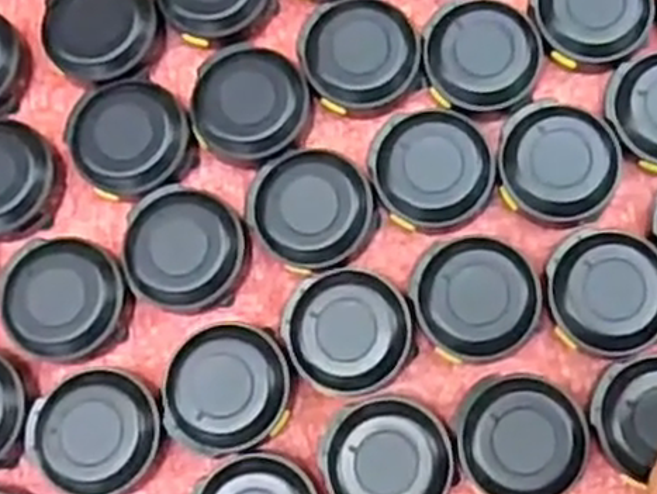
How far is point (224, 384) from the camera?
0.233m

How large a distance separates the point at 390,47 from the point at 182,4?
0.055 metres

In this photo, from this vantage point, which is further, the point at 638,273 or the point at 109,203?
the point at 109,203

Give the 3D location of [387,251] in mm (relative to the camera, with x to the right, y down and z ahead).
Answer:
(15, 1, 246)

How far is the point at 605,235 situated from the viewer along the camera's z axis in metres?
0.231

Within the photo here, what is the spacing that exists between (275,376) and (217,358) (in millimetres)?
14

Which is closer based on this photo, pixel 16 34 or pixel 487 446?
pixel 487 446

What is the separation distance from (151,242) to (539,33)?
4.24 inches

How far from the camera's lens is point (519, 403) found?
0.737 ft

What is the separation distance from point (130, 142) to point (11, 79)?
0.124 ft

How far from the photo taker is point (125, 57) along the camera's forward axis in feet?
0.837

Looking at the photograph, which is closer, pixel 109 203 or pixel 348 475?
pixel 348 475

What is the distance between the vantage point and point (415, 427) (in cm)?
22.8

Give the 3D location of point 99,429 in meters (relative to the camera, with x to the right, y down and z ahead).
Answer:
(-0.052, 0.041, 0.236)

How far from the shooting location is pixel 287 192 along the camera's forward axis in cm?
23.9

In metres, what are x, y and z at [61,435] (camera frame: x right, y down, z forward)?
(-0.060, 0.042, 0.237)

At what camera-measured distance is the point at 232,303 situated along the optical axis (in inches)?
9.85

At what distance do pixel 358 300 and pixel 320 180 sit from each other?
3.0cm

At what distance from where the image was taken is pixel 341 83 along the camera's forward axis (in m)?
0.246

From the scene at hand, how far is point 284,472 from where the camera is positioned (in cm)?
23.6

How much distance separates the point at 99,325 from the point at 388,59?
0.309ft
